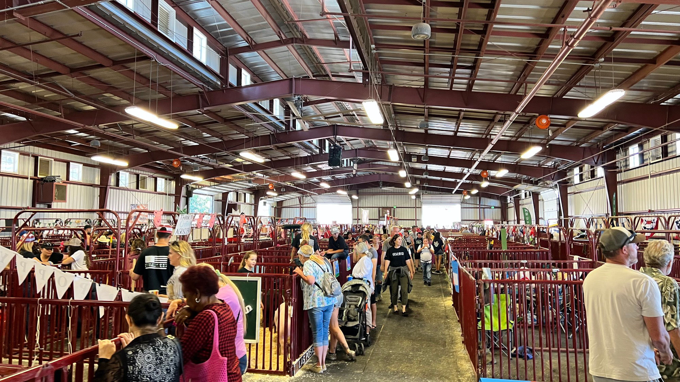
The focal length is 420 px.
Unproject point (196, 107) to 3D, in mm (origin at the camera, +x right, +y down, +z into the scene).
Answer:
(-4450, -2581, 13125)

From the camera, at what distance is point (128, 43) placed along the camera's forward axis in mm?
9438

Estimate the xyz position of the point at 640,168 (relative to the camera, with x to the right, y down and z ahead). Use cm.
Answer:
(1318, -98, 1859)

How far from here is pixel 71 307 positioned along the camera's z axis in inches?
190

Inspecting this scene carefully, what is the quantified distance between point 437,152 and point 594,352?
22723 millimetres

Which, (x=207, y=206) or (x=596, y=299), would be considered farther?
(x=207, y=206)

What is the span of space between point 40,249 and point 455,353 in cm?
843

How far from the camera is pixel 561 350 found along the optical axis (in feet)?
19.2

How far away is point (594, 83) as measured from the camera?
11.5 m

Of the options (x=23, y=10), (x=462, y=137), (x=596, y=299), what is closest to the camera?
(x=596, y=299)

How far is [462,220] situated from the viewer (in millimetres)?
42000

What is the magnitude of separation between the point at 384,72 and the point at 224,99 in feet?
16.5

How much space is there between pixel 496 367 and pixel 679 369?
2468 millimetres

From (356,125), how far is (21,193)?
15539 millimetres

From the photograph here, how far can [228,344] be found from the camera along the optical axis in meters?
2.94

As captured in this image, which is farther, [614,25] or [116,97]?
[116,97]

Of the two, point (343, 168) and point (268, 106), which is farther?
point (343, 168)

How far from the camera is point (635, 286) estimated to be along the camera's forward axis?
269 centimetres

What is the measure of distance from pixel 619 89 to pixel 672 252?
228 inches

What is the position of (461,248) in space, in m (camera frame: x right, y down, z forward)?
(3.50, 1.67, 12.23)

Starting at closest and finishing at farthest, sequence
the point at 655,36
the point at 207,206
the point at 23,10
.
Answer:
the point at 23,10 < the point at 655,36 < the point at 207,206

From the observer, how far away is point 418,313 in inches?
358

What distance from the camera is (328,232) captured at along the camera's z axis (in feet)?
62.7
